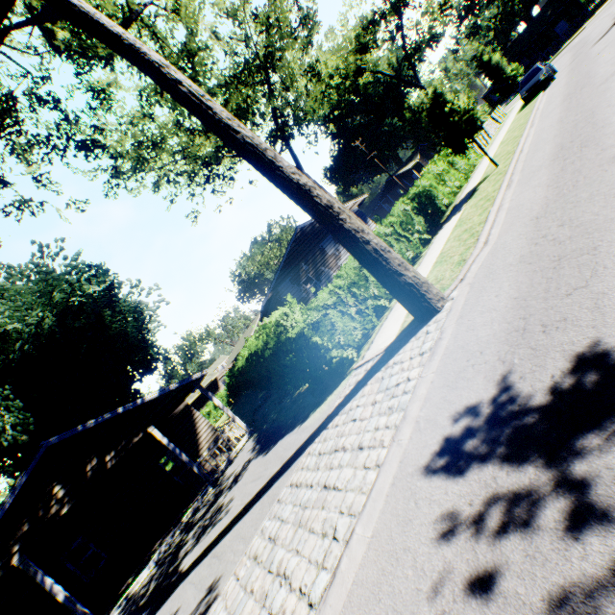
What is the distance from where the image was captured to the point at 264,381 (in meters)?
16.2

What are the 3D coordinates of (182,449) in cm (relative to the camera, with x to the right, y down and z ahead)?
(-699, 790, 1714)

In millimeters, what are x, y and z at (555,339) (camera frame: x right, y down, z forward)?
(2947, 382, 3648)

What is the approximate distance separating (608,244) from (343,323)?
21.4 ft

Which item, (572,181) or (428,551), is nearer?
(428,551)

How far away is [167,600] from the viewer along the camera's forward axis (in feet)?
24.7

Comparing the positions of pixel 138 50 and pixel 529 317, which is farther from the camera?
pixel 138 50

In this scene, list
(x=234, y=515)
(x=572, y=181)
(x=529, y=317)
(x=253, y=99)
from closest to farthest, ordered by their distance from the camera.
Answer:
(x=529, y=317) → (x=572, y=181) → (x=234, y=515) → (x=253, y=99)

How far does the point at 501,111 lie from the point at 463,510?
1493 inches

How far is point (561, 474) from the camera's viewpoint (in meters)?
2.53

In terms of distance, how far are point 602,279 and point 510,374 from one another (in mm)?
1609

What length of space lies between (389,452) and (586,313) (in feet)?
10.2

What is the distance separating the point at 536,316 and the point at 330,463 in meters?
4.23

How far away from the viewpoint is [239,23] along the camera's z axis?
18.3m

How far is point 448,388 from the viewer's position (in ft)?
15.2

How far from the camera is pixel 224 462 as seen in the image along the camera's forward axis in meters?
13.4

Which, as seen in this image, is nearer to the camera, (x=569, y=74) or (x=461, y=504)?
(x=461, y=504)

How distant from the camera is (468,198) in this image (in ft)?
46.0

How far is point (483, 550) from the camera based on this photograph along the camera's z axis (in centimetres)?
257

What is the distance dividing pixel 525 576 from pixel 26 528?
1439 centimetres

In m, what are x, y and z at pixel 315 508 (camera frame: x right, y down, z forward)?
(0.13, 3.29, 5.02)

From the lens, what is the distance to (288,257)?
79.5 feet

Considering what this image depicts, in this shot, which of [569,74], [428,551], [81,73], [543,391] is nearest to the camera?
[428,551]
